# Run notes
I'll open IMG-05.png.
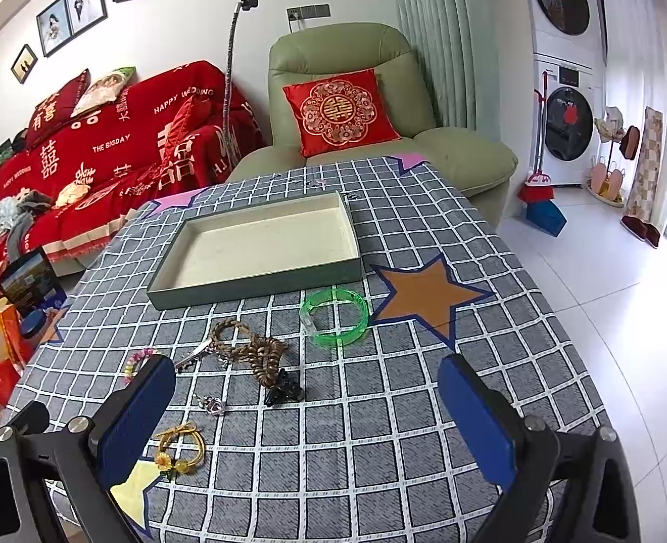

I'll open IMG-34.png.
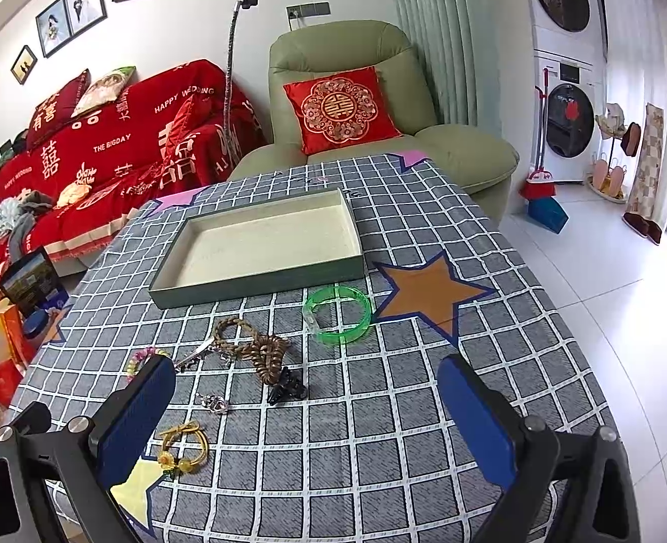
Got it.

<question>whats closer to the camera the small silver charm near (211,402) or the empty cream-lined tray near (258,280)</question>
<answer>the small silver charm</answer>
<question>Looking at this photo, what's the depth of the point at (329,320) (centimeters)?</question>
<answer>34.2 centimeters</answer>
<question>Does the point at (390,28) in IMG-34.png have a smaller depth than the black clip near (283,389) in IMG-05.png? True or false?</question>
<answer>false</answer>
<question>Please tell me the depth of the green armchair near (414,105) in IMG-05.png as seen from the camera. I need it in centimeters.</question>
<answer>126.5 centimeters</answer>
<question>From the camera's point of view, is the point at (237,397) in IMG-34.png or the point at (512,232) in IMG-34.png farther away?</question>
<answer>the point at (512,232) in IMG-34.png</answer>
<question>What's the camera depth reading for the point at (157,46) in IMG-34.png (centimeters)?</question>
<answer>137.1 centimeters</answer>
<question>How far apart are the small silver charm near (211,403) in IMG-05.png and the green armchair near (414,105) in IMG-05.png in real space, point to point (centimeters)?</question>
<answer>143.1 centimeters</answer>
